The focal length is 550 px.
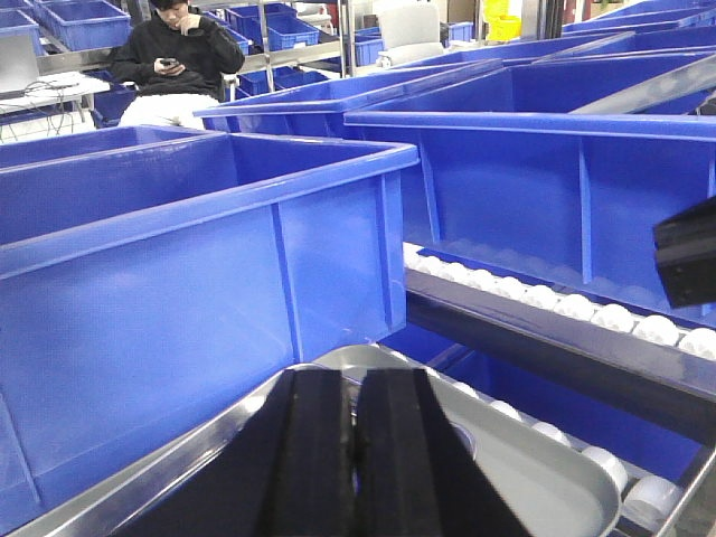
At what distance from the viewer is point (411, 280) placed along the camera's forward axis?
638mm

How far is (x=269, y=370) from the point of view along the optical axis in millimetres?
433

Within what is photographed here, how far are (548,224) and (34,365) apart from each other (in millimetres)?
448

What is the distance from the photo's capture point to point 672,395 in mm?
402

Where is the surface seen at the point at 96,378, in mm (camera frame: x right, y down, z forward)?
(-155, 84, 349)

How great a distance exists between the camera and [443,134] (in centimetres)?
59.1

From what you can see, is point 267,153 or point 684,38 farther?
point 684,38

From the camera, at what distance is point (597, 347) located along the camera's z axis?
1.522 feet

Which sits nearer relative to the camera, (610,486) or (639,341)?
(610,486)

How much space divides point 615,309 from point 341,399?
0.463m

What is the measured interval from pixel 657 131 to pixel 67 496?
1.552ft

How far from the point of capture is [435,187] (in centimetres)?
64.1

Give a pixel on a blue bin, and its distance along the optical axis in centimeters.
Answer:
(169, 280), 36.1 centimeters

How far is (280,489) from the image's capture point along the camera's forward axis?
0.076 metres

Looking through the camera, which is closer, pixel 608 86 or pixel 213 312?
pixel 213 312

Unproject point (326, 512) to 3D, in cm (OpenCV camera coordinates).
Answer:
(-0.2, 3.5, 7.2)

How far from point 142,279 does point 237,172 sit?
41.4 cm

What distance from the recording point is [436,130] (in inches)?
23.38
